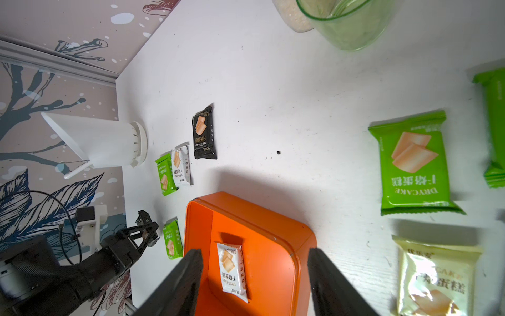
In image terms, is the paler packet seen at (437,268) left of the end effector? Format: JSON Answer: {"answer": false}
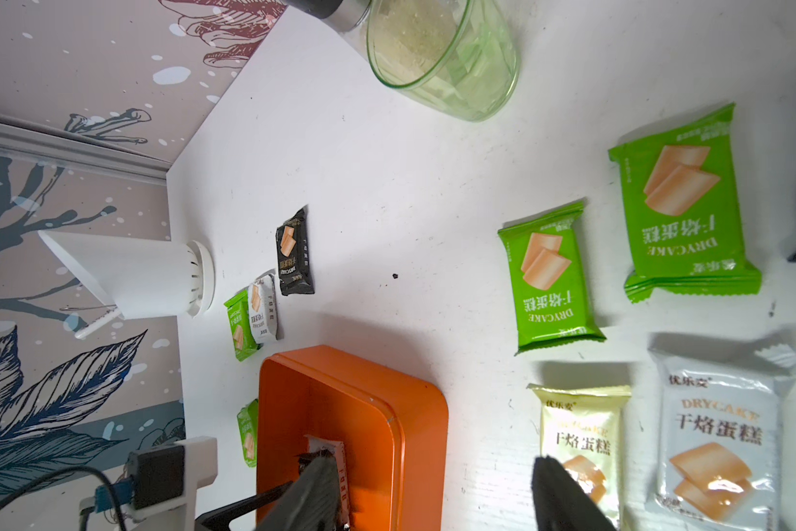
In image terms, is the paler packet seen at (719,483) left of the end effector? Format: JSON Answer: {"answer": false}
